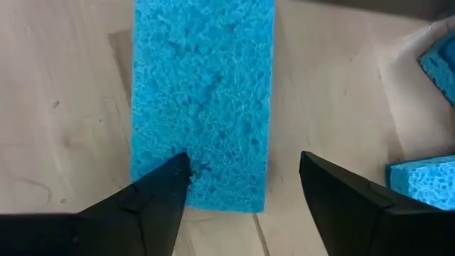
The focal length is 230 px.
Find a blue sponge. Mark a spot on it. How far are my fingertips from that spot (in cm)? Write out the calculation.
Where the fingertips would meet: at (249, 167), depth ~ 10.9 cm
Blue sponge: at (204, 38), depth ~ 10.4 cm
Ahead = object depth - fingertip depth = 10.4 - 10.9 = -0.5 cm
Right of the fingertips ~ -2.1 cm
Down from the fingertips ~ -5.9 cm
Straight-line distance = sqrt(ahead**2 + right**2 + down**2) = sqrt((-0.5)**2 + (-2.1)**2 + (-5.9)**2) = 6.3 cm
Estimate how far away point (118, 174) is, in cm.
12.5
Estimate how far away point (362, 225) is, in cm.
6.5
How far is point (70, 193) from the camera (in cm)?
12.5
